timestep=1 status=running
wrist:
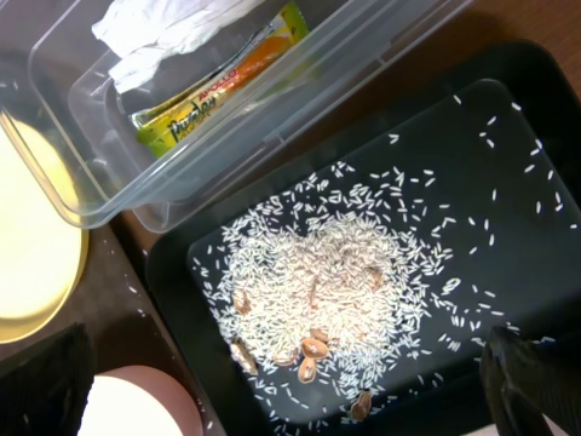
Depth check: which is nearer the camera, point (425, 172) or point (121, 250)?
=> The closer one is point (425, 172).
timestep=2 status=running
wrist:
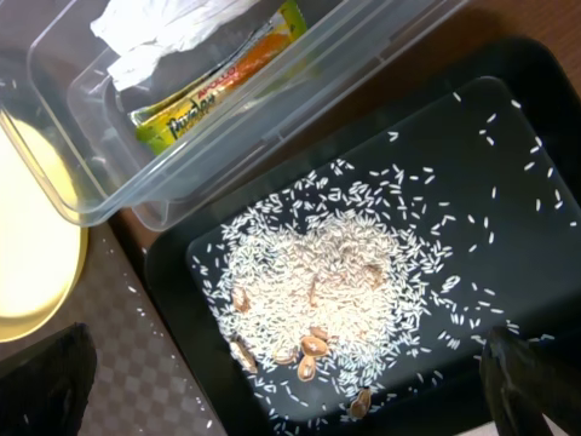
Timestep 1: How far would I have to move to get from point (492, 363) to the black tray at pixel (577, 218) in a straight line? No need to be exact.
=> My estimate is 8in.
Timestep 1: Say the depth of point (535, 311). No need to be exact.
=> I'd say 10in.
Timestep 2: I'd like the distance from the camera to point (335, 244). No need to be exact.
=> It's 11in away.
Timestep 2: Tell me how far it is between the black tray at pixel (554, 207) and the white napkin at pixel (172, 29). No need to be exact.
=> Approximately 11in.
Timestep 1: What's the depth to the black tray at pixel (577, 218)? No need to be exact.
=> 9in from the camera.
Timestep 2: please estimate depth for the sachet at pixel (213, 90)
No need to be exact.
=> About 10in from the camera.
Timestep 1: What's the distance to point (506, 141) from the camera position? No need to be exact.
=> It's about 10in away.
